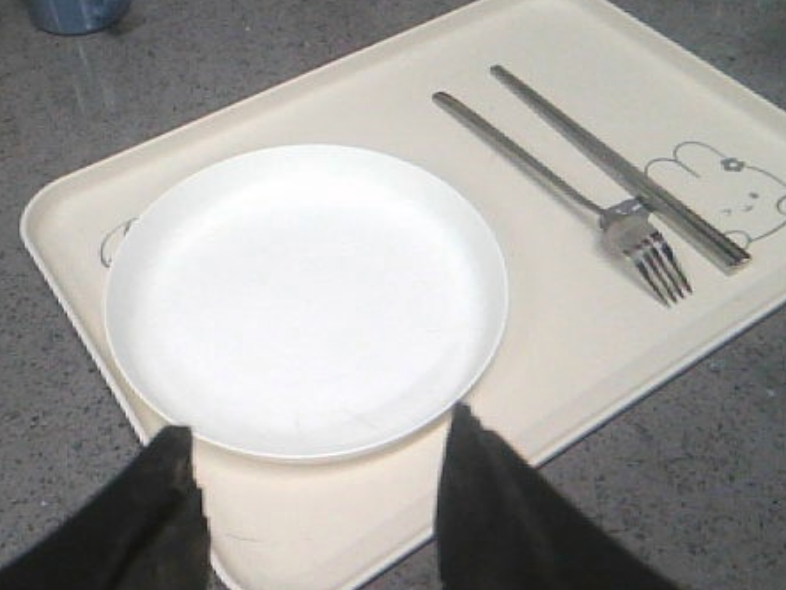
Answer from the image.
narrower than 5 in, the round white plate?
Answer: no
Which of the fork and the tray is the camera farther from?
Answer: the fork
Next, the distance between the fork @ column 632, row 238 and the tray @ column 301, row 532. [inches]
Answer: 8.1 in
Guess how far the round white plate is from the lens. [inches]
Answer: 16.2 in
